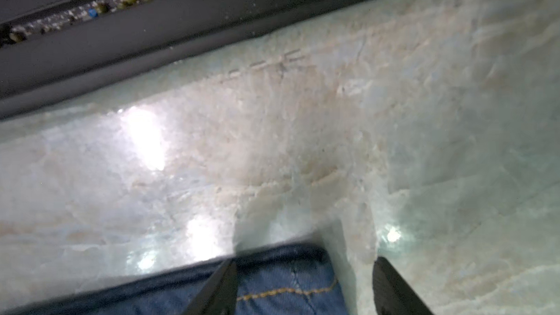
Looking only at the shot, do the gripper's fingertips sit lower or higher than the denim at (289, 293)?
Higher
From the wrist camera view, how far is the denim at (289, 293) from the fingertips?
Approx. 0.012 m
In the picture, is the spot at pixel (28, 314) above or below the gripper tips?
Below
